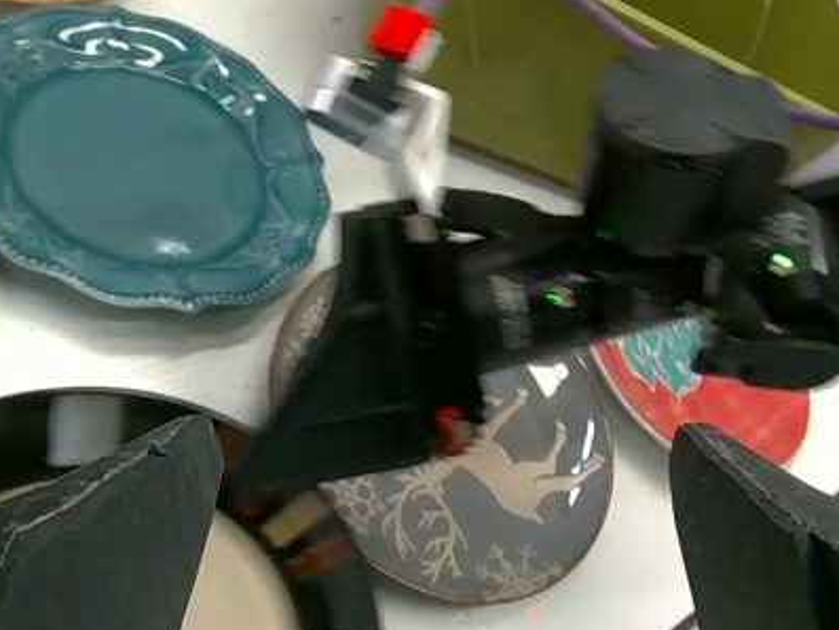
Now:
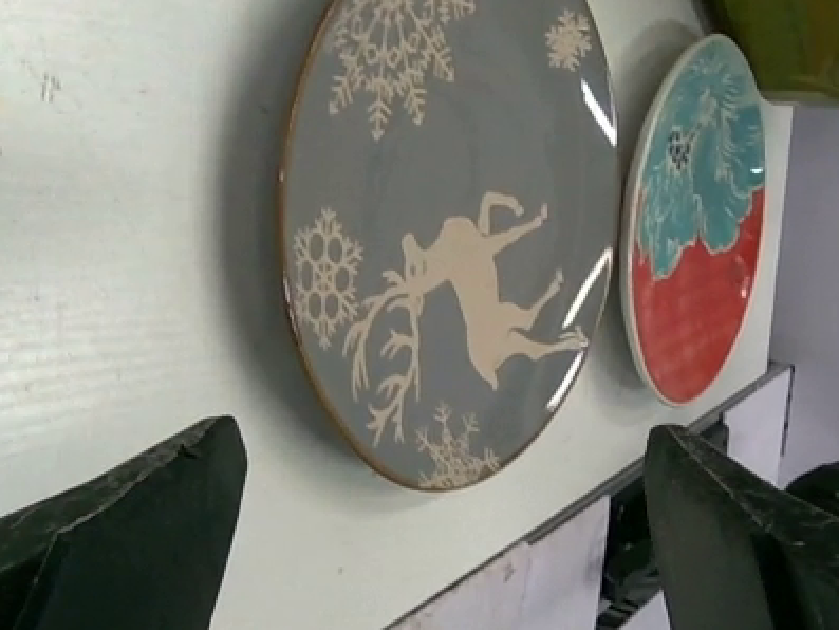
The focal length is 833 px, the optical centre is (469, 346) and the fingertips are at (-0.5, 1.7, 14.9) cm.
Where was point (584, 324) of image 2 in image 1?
[600, 449]
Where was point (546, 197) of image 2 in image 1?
[519, 385]
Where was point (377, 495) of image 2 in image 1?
[467, 623]
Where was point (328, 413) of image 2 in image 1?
[380, 570]
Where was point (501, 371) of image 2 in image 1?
[541, 508]
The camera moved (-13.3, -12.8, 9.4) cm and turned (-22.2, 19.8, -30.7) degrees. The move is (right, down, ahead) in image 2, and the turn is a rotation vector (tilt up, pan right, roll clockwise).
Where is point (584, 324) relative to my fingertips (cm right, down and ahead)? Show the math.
Match in image 1: (600, 449)
Lens distortion: small
Without the rotation = (600, 449) rotated by (22.2, -19.8, 30.7) degrees = (334, 108)
Parallax in x = 334 - 584 = -250 px
Pixels from centre = 334 - 469 = -135 px
Depth = (focal length × move right - pixels from centre × move ahead) / parallax = (833 × (-13.3) - (-135) × 9.4) / (-250) = (-11078.9 - (-1269)) / (-250) = -9809.9 / (-250) = 39.2 cm
Right of the camera = (x - centre x) × depth / focal length = (584 - 469) × 39.2 / 833 = 5.4 cm
Down from the camera = (y - centre y) × depth / focal length = (324 - 346) × 39.2 / 833 = -1.0 cm
From the fingertips = (right, down, depth) - fingertips = (5.4, -1.0, 39.2) - (-0.5, 1.7, 14.9) = (5.9, -2.7, 24.3) cm
Is that point where the fingertips would close? no
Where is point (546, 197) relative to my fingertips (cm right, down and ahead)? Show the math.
Match in image 1: (519, 385)
Lens distortion: small
Without the rotation = (519, 385) rotated by (22.2, -19.8, 30.7) degrees = (292, -1)
Parallax in x = 292 - 546 = -254 px
Pixels from centre = 292 - 469 = -177 px
Depth = (focal length × move right - pixels from centre × move ahead) / parallax = (833 × (-13.3) - (-177) × 9.4) / (-254) = (-11078.9 - (-1663.8)) / (-254) = -9415.1 / (-254) = 37.1 cm
Right of the camera = (x - centre x) × depth / focal length = (546 - 469) × 37.1 / 833 = 3.4 cm
Down from the camera = (y - centre y) × depth / focal length = (197 - 346) × 37.1 / 833 = -6.6 cm
From the fingertips = (right, down, depth) - fingertips = (3.4, -6.6, 37.1) - (-0.5, 1.7, 14.9) = (3.9, -8.3, 22.2) cm
Is that point where the fingertips would close? no
